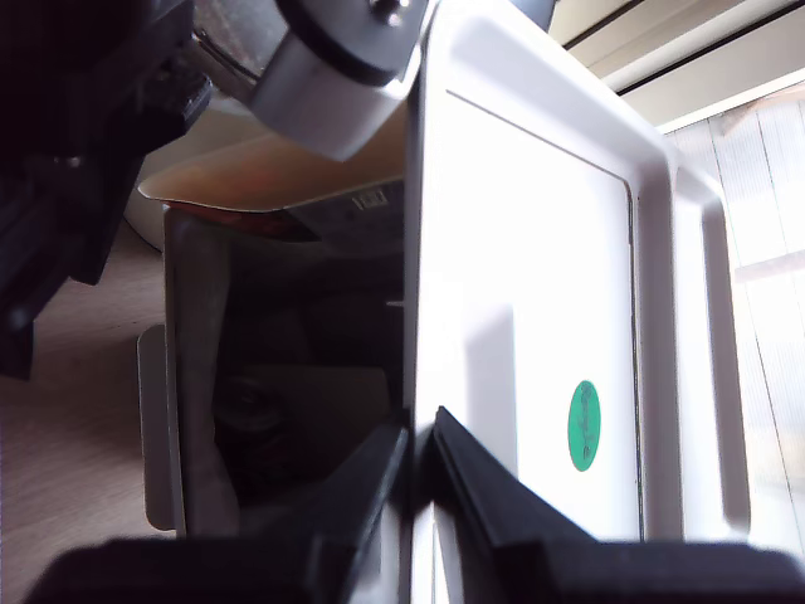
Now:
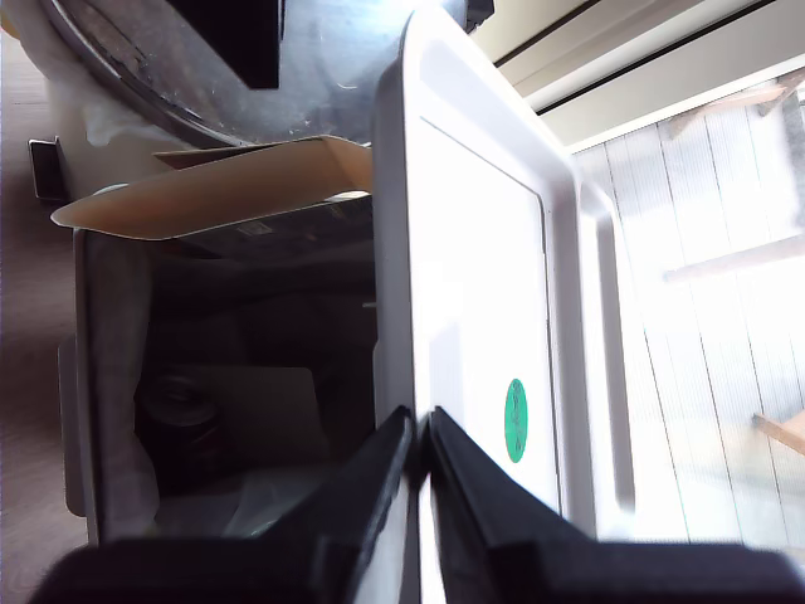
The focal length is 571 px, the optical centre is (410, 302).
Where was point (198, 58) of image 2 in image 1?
[285, 20]
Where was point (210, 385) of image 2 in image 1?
[275, 387]
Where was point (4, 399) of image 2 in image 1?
[52, 404]
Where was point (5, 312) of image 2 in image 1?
[53, 315]
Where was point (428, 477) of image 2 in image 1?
moved
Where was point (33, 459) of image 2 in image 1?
[80, 466]
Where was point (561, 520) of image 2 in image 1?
on the gripper
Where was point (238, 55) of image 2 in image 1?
moved
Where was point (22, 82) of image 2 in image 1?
hidden
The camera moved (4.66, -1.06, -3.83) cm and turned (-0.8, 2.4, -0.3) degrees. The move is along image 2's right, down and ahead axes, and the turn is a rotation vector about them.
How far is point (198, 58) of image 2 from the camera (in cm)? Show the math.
In image 1: (285, 20)
Lens distortion: small
With the camera's turn undone = (285, 20) rotated by (0.8, -2.4, 0.3) degrees = (260, 6)
Shift in x = 260 - 198 = 62 px
Pixels from centre = 260 - 410 = -150 px
Depth = (focal length · move right - pixels from centre · move ahead) / shift = (571 · 4.66 - (-150) · (-3.83)) / 62 = (2660.86 - 574.5) / 62 = 2086.36 / 62 = 33.7 cm
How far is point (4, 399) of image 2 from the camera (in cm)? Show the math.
In image 1: (52, 404)
Lens distortion: small
With the camera's turn undone = (52, 404) rotated by (0.8, -2.4, 0.3) degrees = (18, 397)
Shift in x = 18 - 4 = 14 px
Pixels from centre = 18 - 410 = -392 px
Depth = (focal length · move right - pixels from centre · move ahead) / shift = (571 · 4.66 - (-392) · (-3.83)) / 14 = (2660.86 - 1501.36) / 14 = 1159.5 / 14 = 82.8 cm
